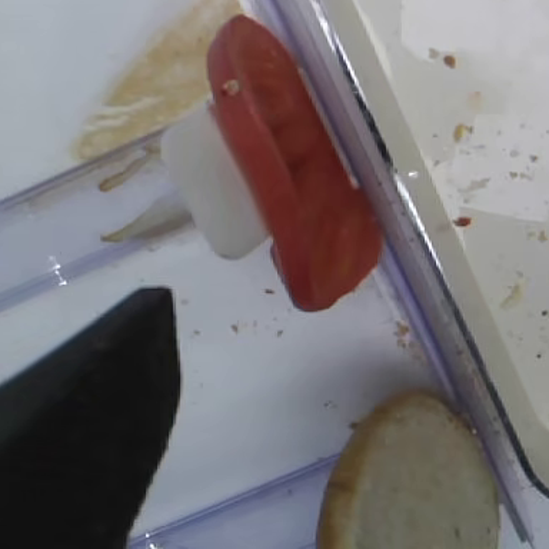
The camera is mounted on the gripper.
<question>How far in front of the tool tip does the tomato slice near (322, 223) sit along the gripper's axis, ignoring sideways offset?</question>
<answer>I'd say 7.4 centimeters.</answer>
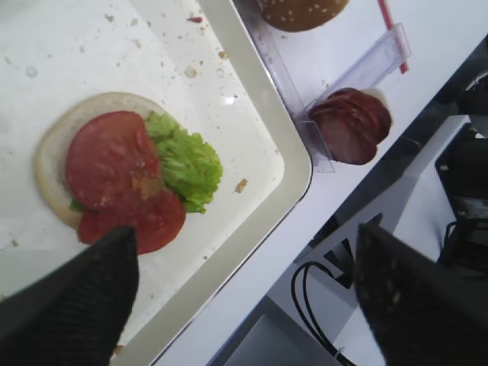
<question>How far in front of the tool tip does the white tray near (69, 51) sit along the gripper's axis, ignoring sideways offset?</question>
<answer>I'd say 12.4 centimeters.</answer>
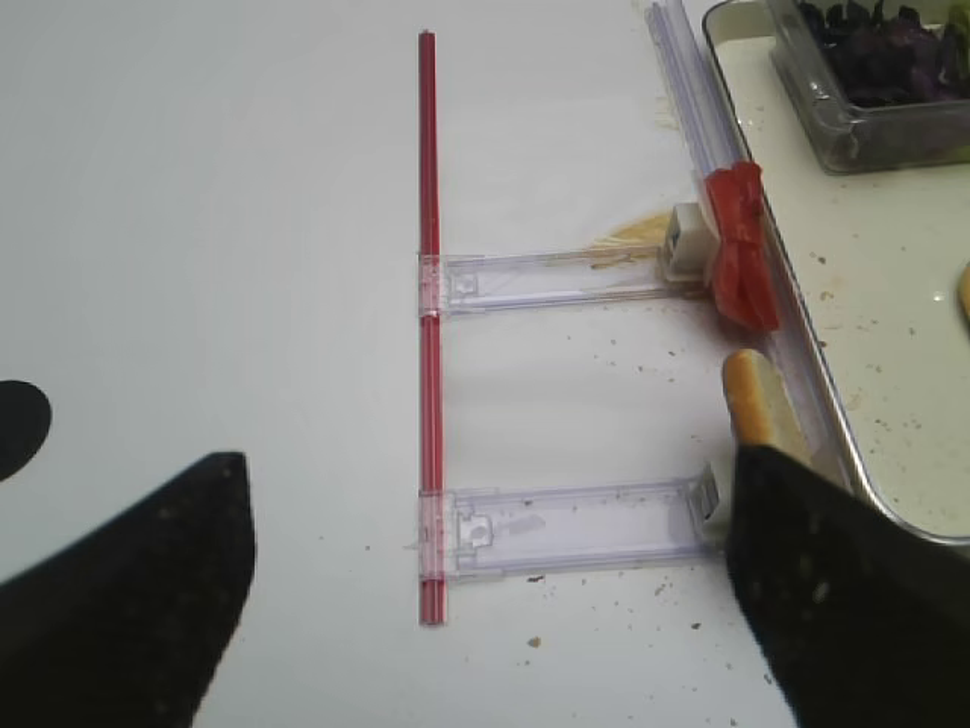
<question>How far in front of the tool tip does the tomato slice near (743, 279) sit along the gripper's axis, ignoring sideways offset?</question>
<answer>I'd say 23.1 centimeters.</answer>
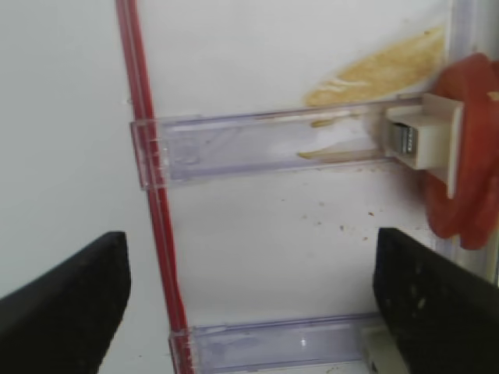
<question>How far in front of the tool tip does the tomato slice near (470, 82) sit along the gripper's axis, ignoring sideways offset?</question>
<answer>I'd say 6.0 centimeters.</answer>
